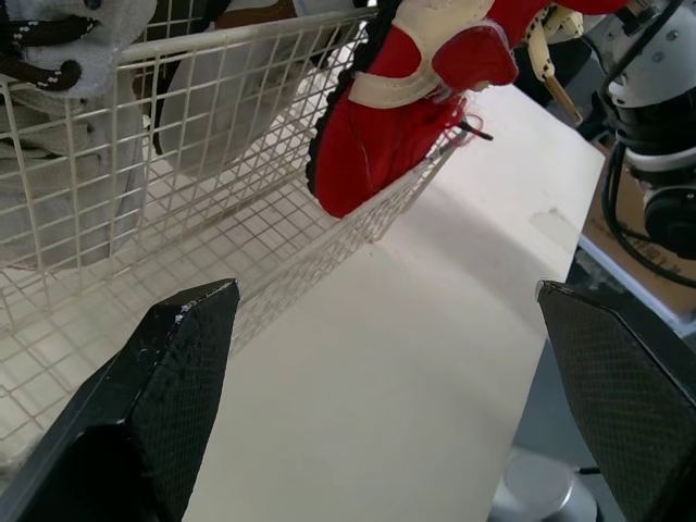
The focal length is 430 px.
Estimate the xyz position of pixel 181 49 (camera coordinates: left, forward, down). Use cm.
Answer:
(4.8, 12.2, -6.0)

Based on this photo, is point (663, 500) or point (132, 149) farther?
point (132, 149)

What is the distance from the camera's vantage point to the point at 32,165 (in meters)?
0.120

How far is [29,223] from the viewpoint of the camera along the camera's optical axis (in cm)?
13.7

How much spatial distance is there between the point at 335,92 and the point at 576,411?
15.7 centimetres

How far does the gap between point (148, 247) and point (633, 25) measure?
30.6cm

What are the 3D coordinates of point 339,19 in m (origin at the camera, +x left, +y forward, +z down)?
(0.004, 0.178, -0.100)

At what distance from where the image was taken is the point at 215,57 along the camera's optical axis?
142mm

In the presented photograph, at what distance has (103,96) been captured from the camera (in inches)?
4.65

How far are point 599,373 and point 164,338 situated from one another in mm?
75

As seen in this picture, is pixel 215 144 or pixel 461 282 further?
pixel 461 282

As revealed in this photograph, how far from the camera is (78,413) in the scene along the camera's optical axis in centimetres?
5.7

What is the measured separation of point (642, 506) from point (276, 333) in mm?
199

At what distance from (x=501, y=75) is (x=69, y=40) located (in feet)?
0.448

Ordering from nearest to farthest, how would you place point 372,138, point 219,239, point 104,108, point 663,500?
point 663,500
point 104,108
point 372,138
point 219,239

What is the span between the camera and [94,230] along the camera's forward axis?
16.0 centimetres

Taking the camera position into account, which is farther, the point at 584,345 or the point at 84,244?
the point at 84,244

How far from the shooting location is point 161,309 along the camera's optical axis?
0.075 metres

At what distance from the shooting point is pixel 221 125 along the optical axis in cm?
18.4

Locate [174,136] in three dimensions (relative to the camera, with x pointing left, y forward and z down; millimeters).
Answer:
(71, 175, -50)

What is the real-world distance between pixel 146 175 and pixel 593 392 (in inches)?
6.26

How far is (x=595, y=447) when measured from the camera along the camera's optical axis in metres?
0.078

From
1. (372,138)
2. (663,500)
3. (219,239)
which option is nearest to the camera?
(663,500)
